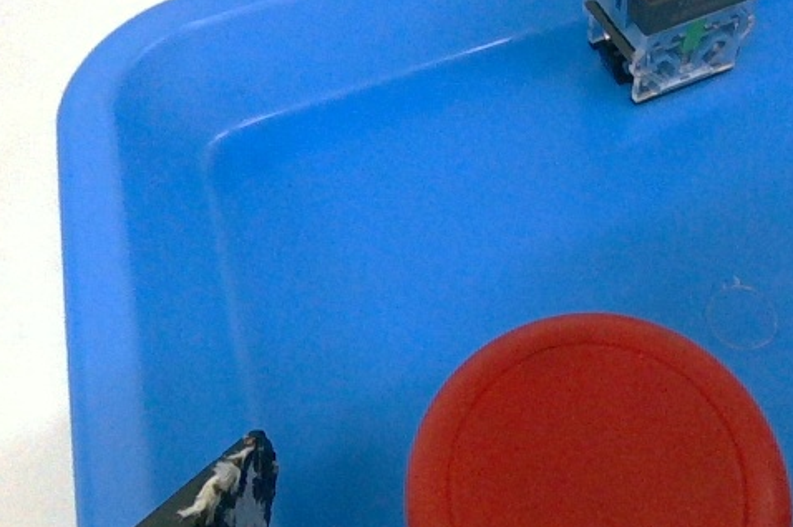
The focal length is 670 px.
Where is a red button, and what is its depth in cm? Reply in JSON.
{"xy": [601, 493], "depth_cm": 6.7}
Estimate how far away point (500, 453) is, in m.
0.069
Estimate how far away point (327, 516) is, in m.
0.138
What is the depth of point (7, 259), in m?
0.178
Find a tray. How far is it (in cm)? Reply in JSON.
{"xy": [354, 161], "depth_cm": 18.2}
